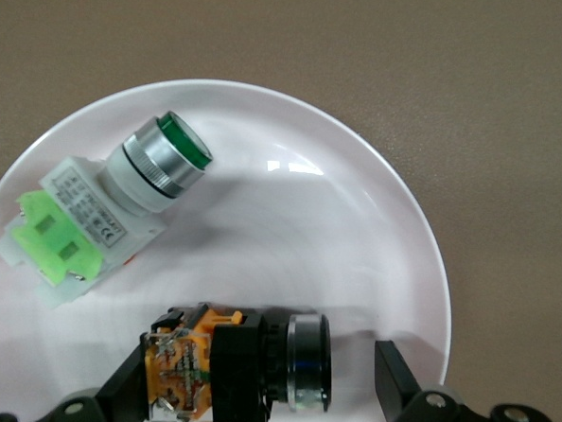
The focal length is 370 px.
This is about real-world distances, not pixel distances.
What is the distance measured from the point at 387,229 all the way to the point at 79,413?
0.12m

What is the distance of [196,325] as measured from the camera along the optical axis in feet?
0.45

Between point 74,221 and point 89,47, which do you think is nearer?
point 74,221

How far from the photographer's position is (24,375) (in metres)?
0.15

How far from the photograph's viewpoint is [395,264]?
0.14 m

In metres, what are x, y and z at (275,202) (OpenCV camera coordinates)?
(-0.002, -0.004, 0.148)

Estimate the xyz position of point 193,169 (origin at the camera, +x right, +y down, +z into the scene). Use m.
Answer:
(-0.031, -0.014, 0.130)

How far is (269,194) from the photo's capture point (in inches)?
5.82

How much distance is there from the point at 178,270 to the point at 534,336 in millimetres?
154

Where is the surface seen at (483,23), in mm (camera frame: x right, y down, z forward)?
(81, -75, 143)

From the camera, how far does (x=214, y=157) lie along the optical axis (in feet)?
0.47

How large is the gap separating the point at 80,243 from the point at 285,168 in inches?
3.04

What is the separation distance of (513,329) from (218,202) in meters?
0.14

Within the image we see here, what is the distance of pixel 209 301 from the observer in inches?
6.07

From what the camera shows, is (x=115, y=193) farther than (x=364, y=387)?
No

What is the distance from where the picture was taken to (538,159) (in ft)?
0.48

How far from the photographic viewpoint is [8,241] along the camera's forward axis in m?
0.13

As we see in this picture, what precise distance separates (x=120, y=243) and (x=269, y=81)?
0.273 feet

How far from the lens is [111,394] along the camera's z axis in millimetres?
115

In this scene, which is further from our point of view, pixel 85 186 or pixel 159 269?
pixel 159 269

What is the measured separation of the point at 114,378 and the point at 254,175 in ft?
0.28
